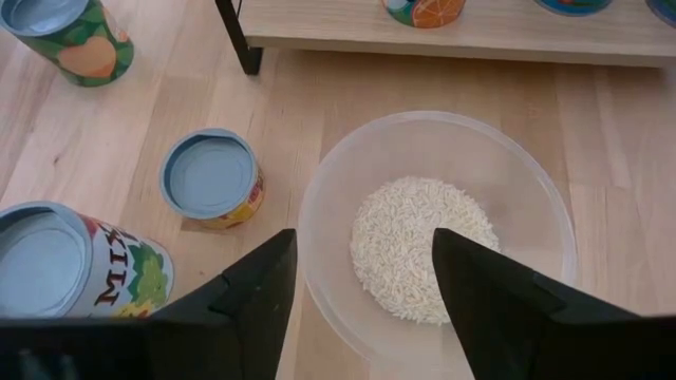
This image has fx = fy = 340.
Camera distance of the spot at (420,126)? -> 22.7 centimetres.
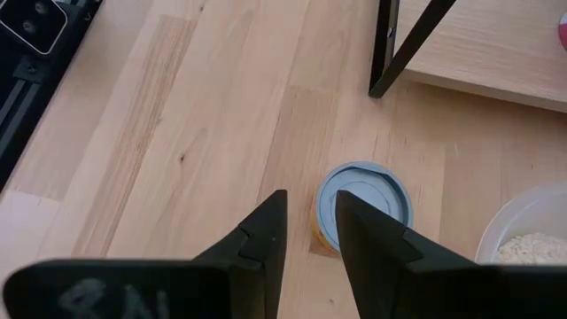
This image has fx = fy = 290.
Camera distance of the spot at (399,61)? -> 19.4 centimetres.
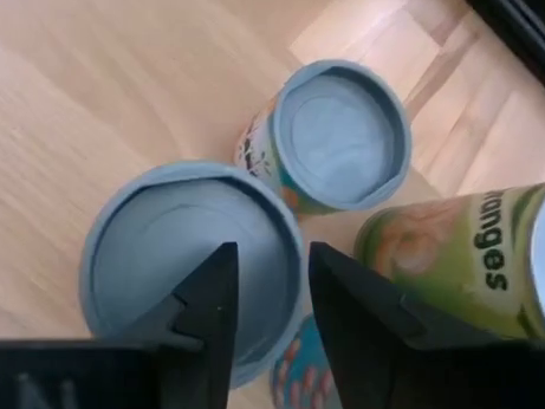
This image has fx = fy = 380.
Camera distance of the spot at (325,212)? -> 16.9 centimetres.
